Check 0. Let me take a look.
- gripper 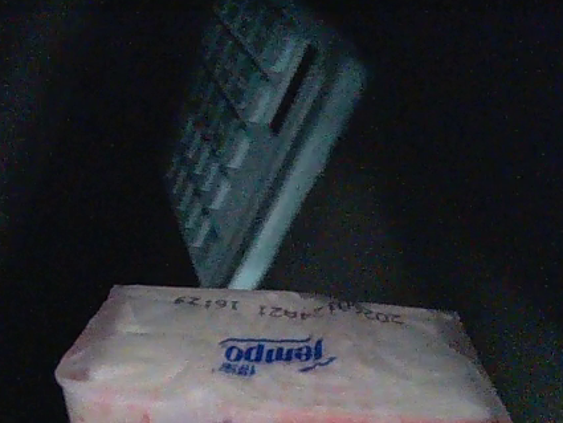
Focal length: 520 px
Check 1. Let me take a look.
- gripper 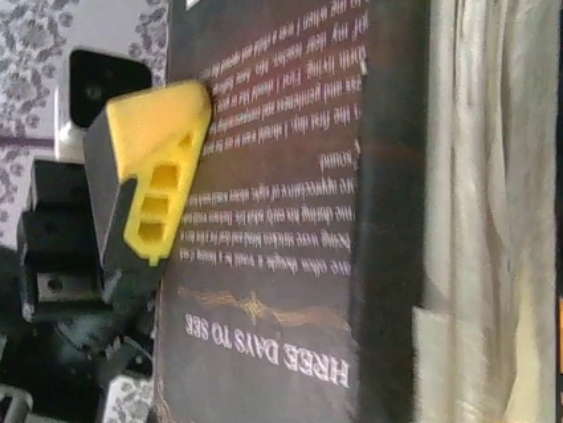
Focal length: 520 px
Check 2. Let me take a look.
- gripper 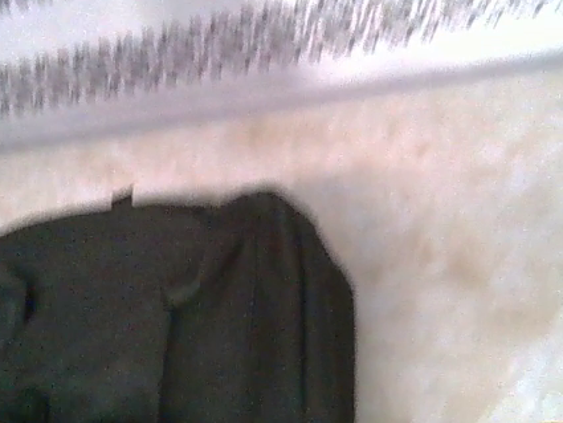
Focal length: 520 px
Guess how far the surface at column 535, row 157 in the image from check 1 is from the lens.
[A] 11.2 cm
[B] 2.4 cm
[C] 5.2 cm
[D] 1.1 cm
A
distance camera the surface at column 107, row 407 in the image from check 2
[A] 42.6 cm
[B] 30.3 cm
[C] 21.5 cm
B
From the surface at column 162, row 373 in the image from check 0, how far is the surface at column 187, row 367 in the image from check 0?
0.3 cm
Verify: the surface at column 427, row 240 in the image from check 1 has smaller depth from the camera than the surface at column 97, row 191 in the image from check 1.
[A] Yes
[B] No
A
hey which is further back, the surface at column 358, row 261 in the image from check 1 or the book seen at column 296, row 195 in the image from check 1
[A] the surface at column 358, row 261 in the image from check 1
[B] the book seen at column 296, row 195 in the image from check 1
B
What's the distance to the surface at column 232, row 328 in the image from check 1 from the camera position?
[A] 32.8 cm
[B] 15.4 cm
B
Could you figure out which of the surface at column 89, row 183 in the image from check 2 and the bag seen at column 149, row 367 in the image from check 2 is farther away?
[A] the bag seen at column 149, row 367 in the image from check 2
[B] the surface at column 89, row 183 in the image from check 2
B
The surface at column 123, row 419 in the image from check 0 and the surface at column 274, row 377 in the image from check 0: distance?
1.9 cm
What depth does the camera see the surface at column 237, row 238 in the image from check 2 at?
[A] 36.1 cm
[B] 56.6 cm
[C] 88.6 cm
A
